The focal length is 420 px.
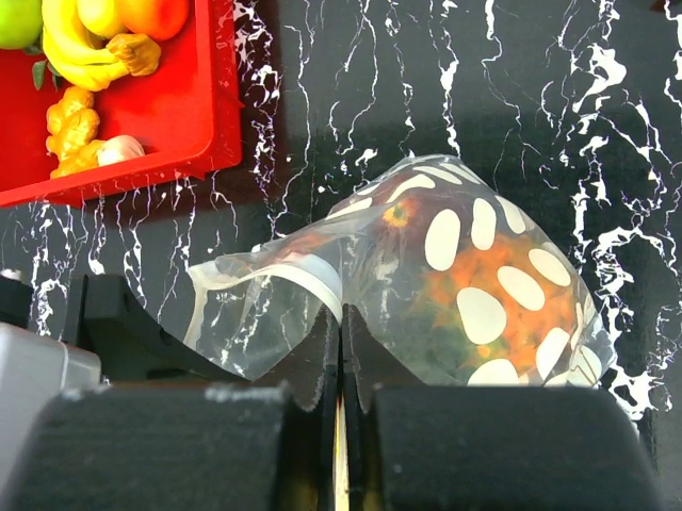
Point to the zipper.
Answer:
(298, 272)

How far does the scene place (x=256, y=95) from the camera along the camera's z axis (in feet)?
1.44

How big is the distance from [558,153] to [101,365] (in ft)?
1.15

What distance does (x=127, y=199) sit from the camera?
1.574 ft

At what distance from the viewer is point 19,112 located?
47.6cm

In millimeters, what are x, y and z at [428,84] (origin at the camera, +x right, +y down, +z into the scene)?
(77, -161, 381)

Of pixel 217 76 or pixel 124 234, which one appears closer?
pixel 217 76

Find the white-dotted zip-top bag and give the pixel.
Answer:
[469,266]

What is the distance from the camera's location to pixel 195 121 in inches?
17.87

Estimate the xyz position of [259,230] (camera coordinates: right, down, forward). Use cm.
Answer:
(-8.7, -3.0, 42.2)

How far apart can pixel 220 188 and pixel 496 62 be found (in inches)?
11.54

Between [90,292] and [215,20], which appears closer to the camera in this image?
[90,292]

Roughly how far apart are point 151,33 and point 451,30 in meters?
0.31

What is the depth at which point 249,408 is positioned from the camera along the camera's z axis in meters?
0.03

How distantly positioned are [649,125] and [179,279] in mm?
452

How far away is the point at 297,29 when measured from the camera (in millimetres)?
430

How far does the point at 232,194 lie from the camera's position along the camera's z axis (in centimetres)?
43.6

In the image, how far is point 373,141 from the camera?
0.39m

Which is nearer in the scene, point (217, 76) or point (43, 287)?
point (217, 76)
